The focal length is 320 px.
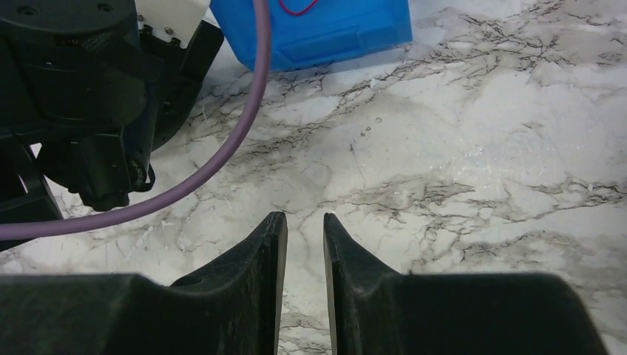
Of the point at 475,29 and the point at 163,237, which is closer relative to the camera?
the point at 475,29

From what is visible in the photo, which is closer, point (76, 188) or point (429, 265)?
point (76, 188)

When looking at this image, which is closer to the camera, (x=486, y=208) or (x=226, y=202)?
(x=486, y=208)

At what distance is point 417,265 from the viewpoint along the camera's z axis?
0.272 m

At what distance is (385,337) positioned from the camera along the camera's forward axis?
35 millimetres

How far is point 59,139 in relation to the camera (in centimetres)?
16.7

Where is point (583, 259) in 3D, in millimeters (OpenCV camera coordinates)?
(198, 59, 234)

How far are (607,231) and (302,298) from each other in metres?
0.248

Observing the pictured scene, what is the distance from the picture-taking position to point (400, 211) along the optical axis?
28.2 cm

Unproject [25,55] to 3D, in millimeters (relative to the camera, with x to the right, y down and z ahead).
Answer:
(-119, -51, 131)

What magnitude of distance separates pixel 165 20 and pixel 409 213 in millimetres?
244

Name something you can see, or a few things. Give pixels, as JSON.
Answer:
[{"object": "lilac hose", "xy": [251, 95]}]

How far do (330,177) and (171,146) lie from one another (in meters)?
0.201

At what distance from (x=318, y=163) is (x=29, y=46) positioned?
223 millimetres

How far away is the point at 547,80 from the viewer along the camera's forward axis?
0.254 meters

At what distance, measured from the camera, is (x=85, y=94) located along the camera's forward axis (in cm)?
14.9

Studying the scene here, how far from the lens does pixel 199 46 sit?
0.273 m

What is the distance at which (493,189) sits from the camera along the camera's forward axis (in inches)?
10.19
